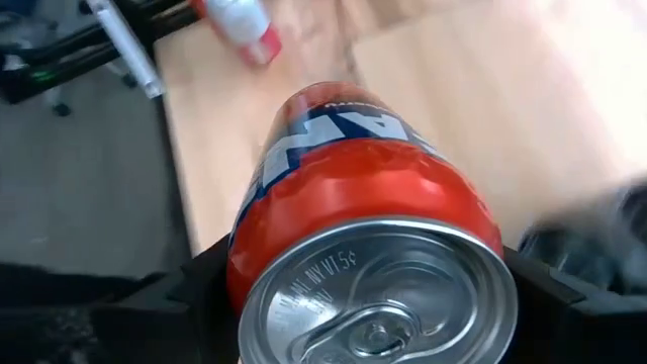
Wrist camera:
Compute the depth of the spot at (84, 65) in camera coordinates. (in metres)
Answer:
Roughly 0.562 m.
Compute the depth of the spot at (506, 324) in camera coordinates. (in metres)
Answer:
Roughly 0.068 m.
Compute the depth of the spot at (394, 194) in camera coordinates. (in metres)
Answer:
Roughly 0.065 m.
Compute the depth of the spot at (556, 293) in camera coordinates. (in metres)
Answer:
Roughly 0.063 m.
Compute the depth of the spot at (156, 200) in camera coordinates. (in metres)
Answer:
Roughly 0.468 m.
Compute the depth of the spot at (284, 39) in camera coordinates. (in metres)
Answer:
Roughly 0.501 m.
